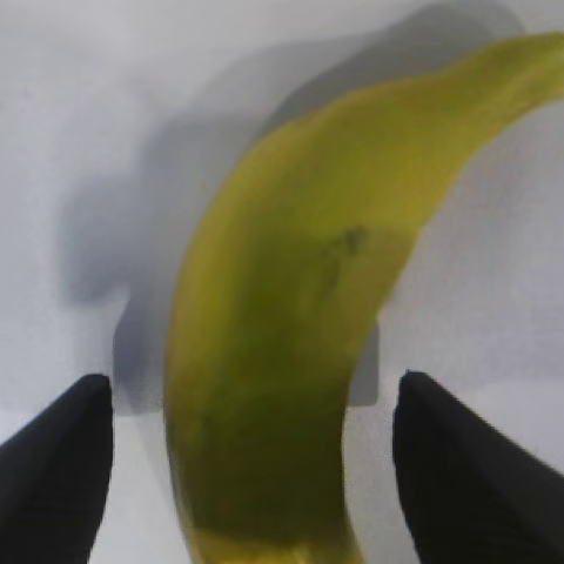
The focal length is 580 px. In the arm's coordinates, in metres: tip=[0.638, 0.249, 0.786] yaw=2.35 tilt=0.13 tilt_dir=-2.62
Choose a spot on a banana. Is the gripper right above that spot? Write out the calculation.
Banana: pixel (279, 351)
Where the gripper would land: (254, 415)
Gap right in the image ≈ 0.003 m
Gap up in the image ≈ 0.025 m
Image right, in the arm's axes = (cos(yaw), sin(yaw)) = (cos(2.35), sin(2.35)) = (-0.703, 0.711)
Image up, in the arm's axes = (-sin(yaw), cos(yaw)) = (-0.711, -0.703)
Move = gap right · image right + gap up · image up = 0.003 · (-0.703, 0.711) + 0.025 · (-0.711, -0.703) = (-0.020, -0.015) m
New position = tip + move = (0.638, 0.249) + (-0.020, -0.015) = (0.618, 0.234) m
Length of the move = √((-0.020)² + (-0.015)²) = 0.025 m
Lined up (within 0.02 m)? 0.025 ≥ 0.02, so no
